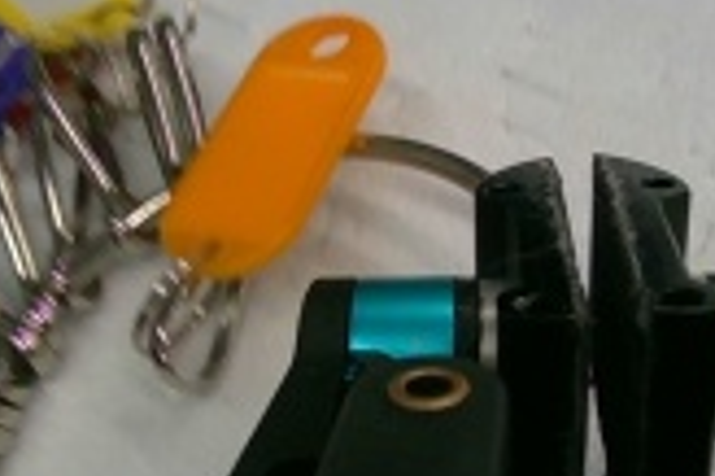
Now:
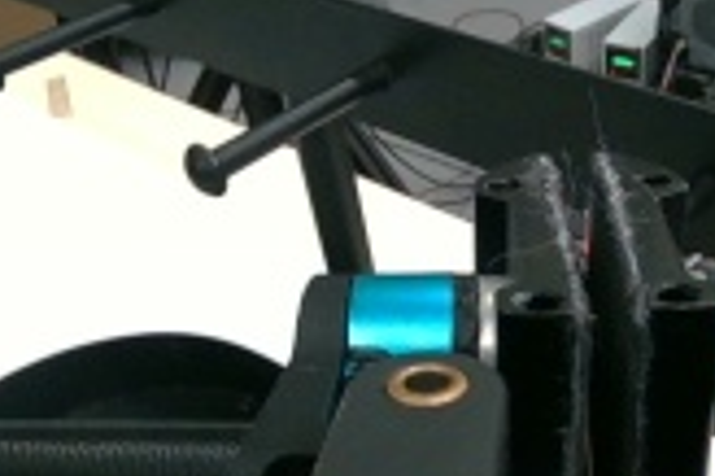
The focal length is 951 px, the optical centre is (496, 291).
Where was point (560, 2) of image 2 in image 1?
out of view
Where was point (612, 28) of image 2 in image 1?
out of view
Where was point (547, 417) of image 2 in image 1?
on the gripper
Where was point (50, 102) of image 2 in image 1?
out of view
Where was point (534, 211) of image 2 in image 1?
on the gripper
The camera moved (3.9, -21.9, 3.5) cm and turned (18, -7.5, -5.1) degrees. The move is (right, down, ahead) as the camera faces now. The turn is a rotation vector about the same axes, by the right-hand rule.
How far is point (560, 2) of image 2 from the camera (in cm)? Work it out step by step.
In image 1: out of view, so can't triangulate
Depth by eye ≈ 215.2 cm
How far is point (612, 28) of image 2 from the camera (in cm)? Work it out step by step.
In image 1: out of view, so can't triangulate
Depth by eye ≈ 175.6 cm
